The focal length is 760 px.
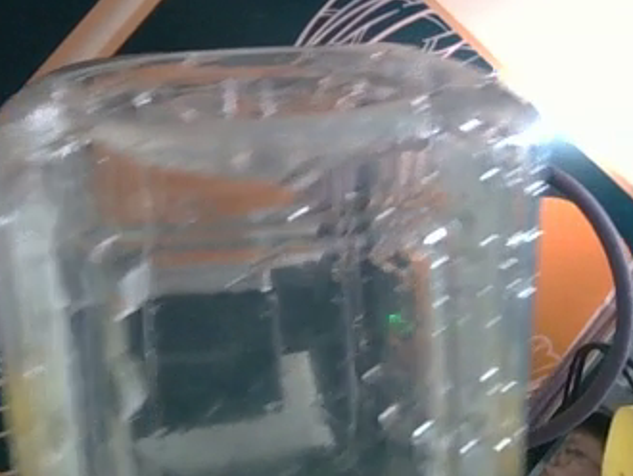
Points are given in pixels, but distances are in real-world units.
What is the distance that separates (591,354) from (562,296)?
64mm

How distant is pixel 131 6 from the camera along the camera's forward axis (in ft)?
2.256

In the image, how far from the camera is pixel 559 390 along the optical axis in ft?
2.643

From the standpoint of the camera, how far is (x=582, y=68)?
0.799m

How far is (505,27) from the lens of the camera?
2.540ft

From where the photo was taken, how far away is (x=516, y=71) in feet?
2.568

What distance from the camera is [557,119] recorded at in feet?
2.621

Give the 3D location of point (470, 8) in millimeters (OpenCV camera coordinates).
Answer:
(157, -234, 764)

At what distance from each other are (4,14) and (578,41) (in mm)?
575

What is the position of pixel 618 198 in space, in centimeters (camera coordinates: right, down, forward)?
(32.1, -4.4, 82.5)

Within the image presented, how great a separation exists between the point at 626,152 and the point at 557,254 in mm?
133

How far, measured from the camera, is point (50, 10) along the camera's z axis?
672mm

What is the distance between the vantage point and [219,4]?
70.6cm

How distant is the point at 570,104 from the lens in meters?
0.800

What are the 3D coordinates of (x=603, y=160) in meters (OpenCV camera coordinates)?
(0.303, -0.084, 0.816)
